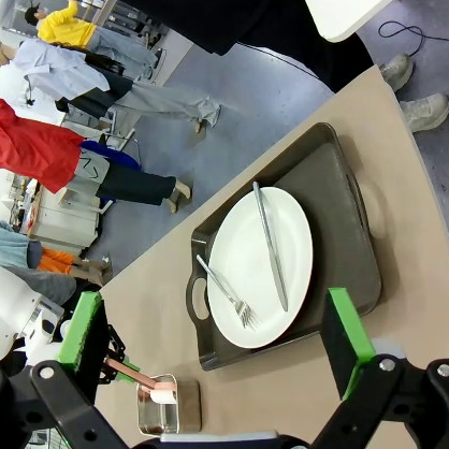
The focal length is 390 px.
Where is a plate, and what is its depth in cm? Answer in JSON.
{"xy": [239, 258], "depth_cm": 66.4}
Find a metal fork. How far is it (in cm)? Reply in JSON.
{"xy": [244, 312], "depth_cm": 61.4}
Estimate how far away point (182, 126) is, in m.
3.189
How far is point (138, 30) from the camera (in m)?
4.394
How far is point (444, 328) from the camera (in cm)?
35.5
